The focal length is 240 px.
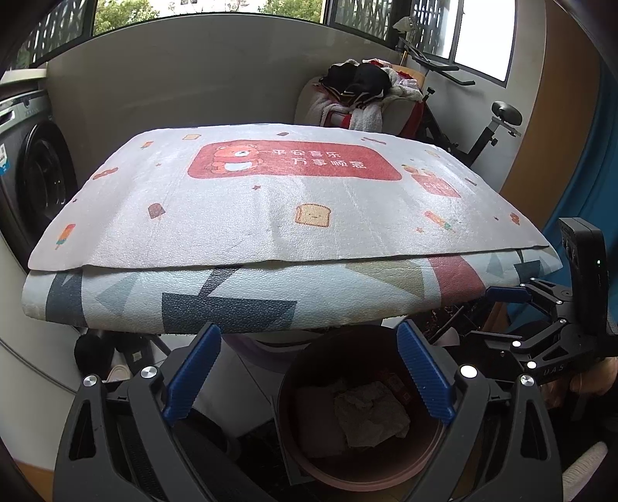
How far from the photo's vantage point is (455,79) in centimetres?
105.2

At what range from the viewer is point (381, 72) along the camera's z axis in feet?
2.816

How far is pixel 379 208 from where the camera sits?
0.309 m

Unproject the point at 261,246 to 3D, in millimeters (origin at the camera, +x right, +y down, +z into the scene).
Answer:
(-45, -10, 230)

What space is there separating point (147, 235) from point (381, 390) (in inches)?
16.60

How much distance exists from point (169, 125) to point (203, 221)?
1.072 meters

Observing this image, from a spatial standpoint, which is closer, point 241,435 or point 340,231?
point 340,231

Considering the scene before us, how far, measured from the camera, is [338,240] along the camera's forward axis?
251 mm

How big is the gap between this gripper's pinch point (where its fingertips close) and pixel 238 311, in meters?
0.079

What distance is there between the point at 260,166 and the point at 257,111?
1.048 meters

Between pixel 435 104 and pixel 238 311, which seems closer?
pixel 238 311

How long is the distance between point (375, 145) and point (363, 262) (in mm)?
415

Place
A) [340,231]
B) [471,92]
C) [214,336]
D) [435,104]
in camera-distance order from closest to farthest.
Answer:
[214,336], [340,231], [471,92], [435,104]

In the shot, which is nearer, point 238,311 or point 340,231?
point 238,311

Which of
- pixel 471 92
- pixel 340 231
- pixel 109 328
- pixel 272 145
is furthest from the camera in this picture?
pixel 471 92

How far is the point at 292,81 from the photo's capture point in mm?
1094

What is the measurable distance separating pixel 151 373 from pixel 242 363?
628 millimetres

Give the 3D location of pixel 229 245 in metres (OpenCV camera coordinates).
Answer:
(-0.077, -0.011, 0.228)

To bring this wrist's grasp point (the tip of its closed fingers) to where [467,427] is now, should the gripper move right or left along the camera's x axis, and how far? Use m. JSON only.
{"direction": "right", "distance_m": 0.045}

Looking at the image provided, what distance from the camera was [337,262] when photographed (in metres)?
0.230

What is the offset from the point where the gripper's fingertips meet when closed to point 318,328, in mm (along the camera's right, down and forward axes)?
(10, 26, 64)

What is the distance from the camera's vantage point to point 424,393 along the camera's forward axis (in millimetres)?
74

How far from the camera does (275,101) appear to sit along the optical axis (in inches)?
45.06

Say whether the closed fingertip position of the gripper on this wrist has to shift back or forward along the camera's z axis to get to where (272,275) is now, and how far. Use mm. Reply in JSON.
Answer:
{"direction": "forward", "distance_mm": 81}

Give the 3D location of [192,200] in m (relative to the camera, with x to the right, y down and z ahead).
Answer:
(-0.149, -0.074, 0.279)

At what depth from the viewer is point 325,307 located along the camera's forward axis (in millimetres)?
199

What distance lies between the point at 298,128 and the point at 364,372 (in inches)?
23.48
